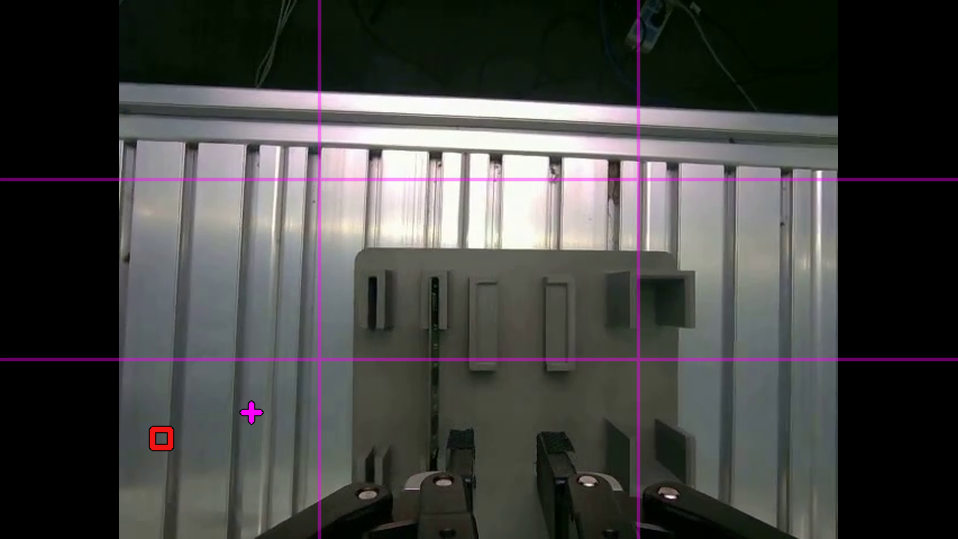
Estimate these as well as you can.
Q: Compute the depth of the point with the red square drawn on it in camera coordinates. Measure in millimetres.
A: 280
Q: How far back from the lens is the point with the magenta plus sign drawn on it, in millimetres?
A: 283
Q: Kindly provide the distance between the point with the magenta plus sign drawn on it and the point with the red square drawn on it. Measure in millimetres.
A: 59
